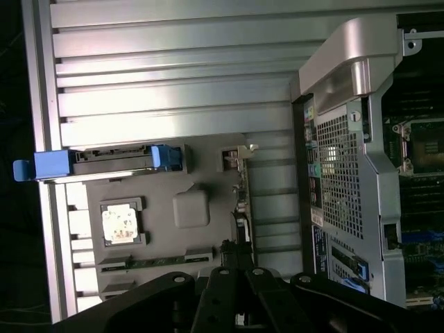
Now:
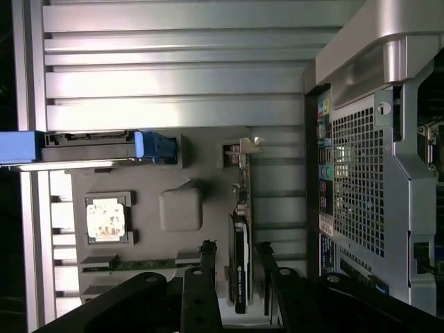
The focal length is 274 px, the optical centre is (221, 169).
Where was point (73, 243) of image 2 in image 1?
[90, 247]
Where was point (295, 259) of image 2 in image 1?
[291, 249]
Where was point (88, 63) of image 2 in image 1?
[96, 83]
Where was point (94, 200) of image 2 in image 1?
[109, 207]
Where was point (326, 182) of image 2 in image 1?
[315, 179]
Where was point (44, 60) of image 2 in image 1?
[56, 83]
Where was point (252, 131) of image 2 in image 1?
[247, 137]
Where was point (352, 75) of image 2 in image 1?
[331, 85]
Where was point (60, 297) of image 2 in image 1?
[80, 297]
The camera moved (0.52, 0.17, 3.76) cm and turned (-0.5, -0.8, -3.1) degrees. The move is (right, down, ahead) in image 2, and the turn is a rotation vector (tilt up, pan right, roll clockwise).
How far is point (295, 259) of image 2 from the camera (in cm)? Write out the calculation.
Match in image 1: (291, 249)
Lens distortion: small
Without the rotation = (291, 249) rotated by (0.5, 0.8, 3.1) degrees = (291, 250)
Shift in y = 250 - 259 = -9 px, too small to triangulate
Estimated depth ≈ 33.6 cm
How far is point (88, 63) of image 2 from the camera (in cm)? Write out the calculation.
Match in image 1: (96, 83)
Lens distortion: small
Without the rotation = (96, 83) rotated by (0.5, 0.8, 3.1) degrees = (105, 74)
Shift in x = 105 - 88 = 17 px
Pixels from centre = 105 - 221 = -116 px
Depth = (focal length * move right - pixels from centre * move ahead) / shift = (274 * 0.52 - (-116) * 3.76) / 17 = (142.48 - (-436.16)) / 17 = 578.64 / 17 = 34.0 cm
